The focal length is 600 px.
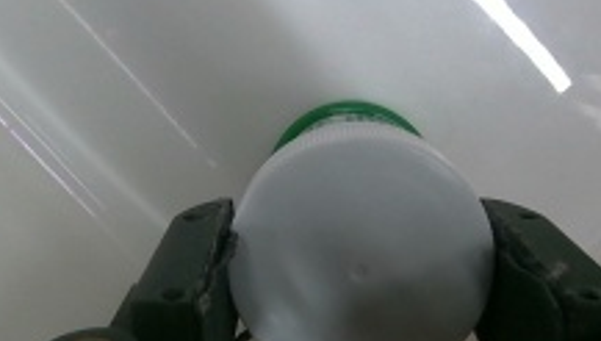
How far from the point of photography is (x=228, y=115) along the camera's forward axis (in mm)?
142

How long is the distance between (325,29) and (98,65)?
0.172 feet

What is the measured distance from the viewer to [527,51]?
5.35 inches

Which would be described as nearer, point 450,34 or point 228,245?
point 228,245

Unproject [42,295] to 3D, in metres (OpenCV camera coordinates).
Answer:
(-0.067, 0.032, 0.154)

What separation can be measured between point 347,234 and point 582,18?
3.47 inches

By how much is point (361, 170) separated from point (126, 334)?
1.42 inches

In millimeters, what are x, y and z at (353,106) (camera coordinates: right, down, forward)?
(12, -14, 139)

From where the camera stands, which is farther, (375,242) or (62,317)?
(62,317)

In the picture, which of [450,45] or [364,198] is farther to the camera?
[450,45]

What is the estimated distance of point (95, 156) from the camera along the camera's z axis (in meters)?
0.15

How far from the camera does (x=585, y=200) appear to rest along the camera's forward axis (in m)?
0.14

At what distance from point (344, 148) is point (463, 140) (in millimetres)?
69

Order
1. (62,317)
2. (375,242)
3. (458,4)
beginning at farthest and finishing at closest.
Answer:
(62,317)
(458,4)
(375,242)

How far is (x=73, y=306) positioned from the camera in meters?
0.15

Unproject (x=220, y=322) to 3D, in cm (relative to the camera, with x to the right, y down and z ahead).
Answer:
(-1.1, 2.0, 8.0)

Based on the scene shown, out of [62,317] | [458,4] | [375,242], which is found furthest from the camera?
[62,317]

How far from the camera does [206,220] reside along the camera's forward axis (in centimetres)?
9.2

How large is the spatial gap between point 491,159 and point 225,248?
80 millimetres

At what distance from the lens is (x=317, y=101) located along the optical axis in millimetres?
141

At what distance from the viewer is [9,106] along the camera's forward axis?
144 mm

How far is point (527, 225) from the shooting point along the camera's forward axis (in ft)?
0.29

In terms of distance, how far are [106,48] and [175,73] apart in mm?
16
